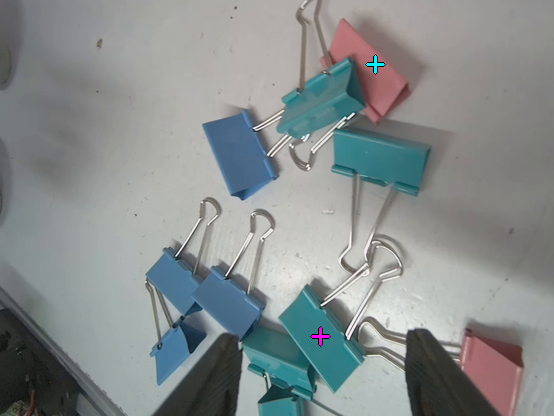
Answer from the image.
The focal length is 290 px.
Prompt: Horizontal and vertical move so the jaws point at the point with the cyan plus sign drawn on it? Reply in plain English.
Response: To point right at the point with the cyan plus sign drawn on it, I need to shift 0.033m to the right and 0.070m up.

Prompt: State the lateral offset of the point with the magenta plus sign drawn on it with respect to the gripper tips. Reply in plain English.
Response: Centering the tool tip on the point with the magenta plus sign drawn on it calls for a sideways translation of 0.007m to the right.

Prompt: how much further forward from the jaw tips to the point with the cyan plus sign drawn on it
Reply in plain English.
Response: In the gripper's forward direction, the gap from the tips to the point with the cyan plus sign drawn on it measures 0.090m.

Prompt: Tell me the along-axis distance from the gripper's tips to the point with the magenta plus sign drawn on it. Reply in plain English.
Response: Looking down the gripper's axis, the fingertips are behind the point with the magenta plus sign drawn on it by 0.045m.

